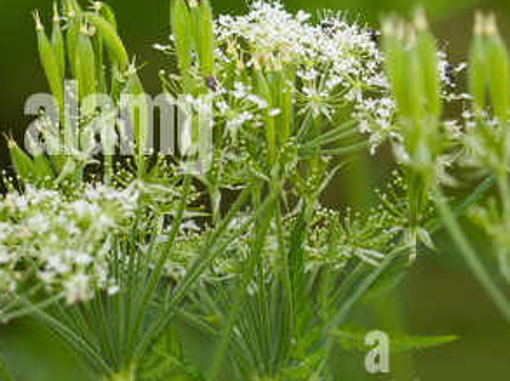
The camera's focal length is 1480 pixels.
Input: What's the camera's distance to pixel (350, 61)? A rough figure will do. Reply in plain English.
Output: I'd estimate 238 millimetres.
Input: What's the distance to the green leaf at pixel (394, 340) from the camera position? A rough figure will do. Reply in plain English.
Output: Roughly 243 millimetres from the viewpoint.
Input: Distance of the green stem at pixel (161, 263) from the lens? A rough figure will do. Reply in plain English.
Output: 228 millimetres or so.
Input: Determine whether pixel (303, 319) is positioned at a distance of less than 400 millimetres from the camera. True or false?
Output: true
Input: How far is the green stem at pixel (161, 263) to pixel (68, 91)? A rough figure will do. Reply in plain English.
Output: Looks like 34 millimetres.
